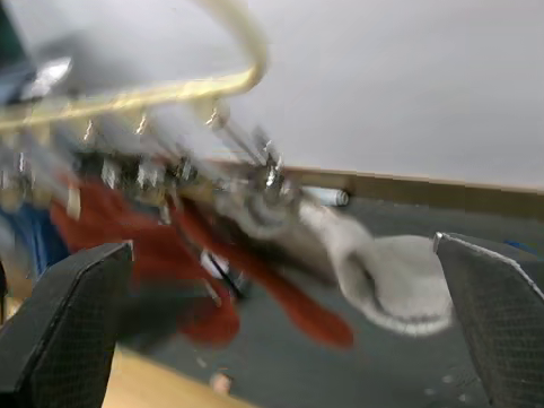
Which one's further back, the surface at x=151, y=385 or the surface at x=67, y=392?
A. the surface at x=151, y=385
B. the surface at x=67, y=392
A. the surface at x=151, y=385

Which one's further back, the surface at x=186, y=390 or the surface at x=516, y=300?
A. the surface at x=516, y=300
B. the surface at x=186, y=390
B. the surface at x=186, y=390

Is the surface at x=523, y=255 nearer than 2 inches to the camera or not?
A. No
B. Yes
A. No

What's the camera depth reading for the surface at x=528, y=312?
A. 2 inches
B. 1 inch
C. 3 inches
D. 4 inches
C. 3 inches

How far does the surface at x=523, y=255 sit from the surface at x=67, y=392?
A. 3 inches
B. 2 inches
A. 3 inches

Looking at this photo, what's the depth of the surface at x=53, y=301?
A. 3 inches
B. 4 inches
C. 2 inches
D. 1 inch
A. 3 inches

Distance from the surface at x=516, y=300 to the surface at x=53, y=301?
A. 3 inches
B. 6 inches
A. 3 inches

